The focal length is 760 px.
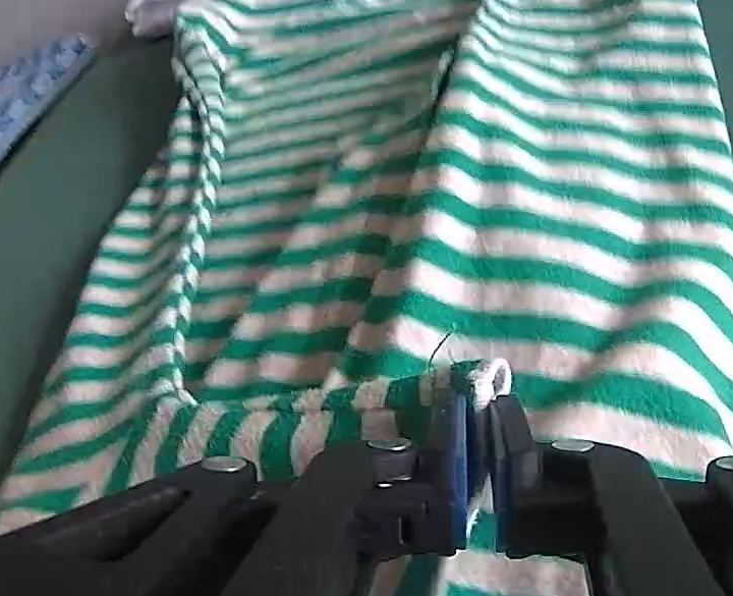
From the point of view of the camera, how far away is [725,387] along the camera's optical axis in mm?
175

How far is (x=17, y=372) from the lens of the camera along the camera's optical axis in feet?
1.103

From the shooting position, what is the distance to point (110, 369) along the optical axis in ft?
0.920

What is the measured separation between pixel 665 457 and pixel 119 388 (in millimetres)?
193

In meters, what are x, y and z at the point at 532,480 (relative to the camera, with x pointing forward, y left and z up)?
(0.097, -0.022, -0.025)

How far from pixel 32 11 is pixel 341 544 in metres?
0.937

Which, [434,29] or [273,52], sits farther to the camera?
[273,52]

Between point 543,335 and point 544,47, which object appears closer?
point 543,335

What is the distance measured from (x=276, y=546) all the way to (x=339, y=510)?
0.012m

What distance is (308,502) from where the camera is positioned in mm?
88

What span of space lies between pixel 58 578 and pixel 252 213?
27.9cm

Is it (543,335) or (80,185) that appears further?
(80,185)

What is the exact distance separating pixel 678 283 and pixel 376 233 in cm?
11.0

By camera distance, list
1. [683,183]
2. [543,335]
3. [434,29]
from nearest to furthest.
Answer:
[543,335] < [683,183] < [434,29]

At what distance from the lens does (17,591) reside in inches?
2.48

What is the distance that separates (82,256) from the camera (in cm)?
38.1

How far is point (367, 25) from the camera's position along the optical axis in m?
0.415

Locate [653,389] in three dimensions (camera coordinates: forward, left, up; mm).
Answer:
(171, -68, -23)

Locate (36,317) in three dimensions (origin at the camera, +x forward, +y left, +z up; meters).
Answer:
(0.362, 0.170, -0.013)

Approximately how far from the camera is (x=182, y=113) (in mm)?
412

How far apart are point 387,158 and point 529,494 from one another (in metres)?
0.208

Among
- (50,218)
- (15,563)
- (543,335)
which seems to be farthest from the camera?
(50,218)

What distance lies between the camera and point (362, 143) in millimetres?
304
